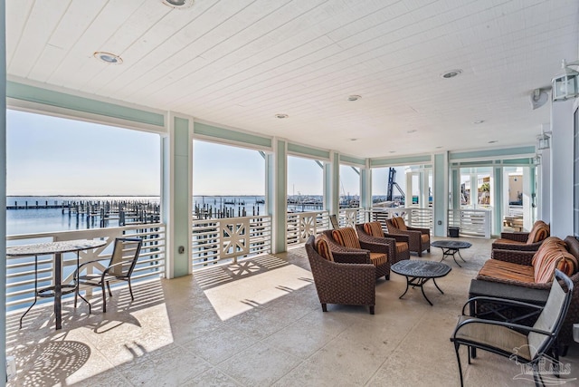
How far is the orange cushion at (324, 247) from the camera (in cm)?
356.8
